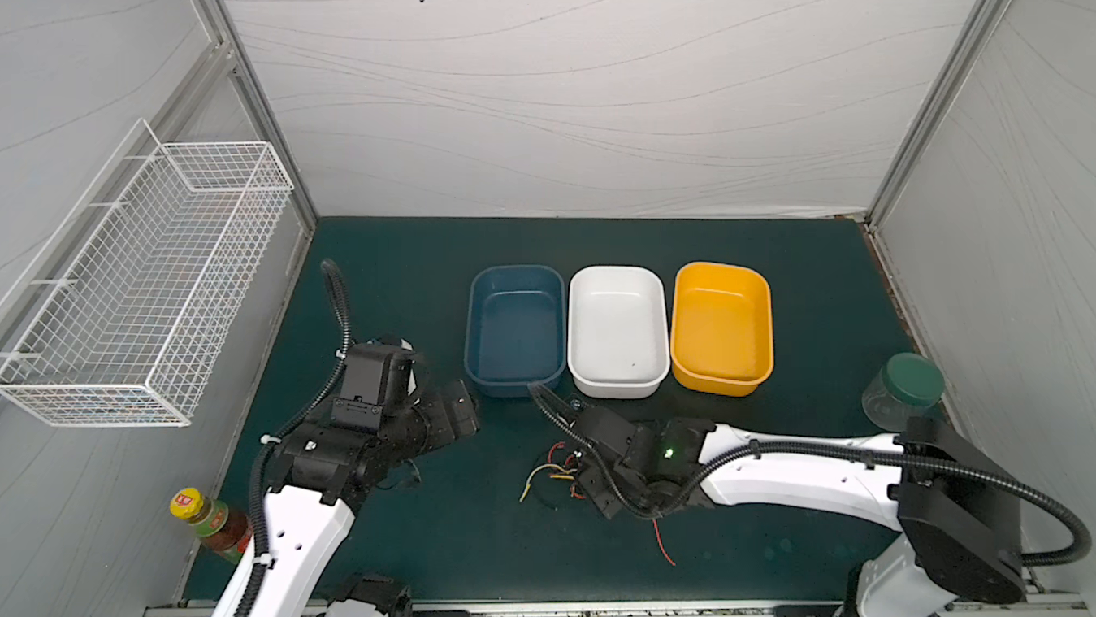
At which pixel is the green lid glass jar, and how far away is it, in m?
(902, 392), 0.867 m
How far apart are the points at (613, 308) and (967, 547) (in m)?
0.70
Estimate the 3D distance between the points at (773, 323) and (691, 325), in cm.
13.9
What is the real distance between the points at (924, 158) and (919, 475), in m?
0.83
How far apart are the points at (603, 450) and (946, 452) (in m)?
0.31
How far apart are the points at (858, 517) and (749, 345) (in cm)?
54.7
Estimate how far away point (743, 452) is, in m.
0.54
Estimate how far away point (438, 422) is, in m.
0.68
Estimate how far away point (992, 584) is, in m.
0.44
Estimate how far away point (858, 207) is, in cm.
126.7
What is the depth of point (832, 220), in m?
1.27
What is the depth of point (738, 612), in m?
0.79
